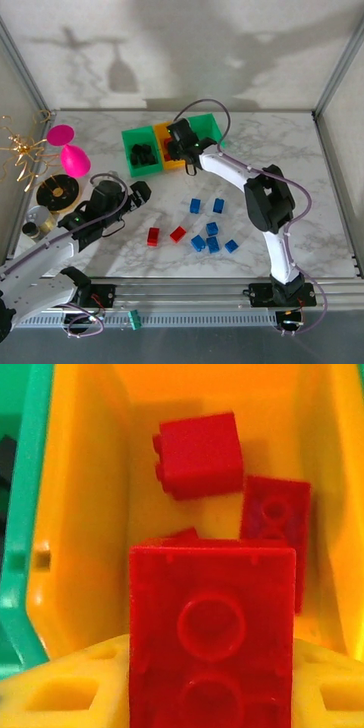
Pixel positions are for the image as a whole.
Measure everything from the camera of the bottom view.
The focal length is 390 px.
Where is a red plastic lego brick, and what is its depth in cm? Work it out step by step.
Position in the image: (211, 649)
Opposite edges: (129, 637), (292, 637)
Apparent size = 292 - 129 = 163 px
Physical size ≈ 2.7 cm
Depth = focal length * physical size / apparent size = 390 * 2.7 / 163 = 6.5 cm
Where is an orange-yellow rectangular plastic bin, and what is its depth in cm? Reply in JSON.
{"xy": [89, 417], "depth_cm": 16.7}
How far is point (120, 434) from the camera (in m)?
0.211
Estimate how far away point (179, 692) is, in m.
0.064
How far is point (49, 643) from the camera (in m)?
0.136
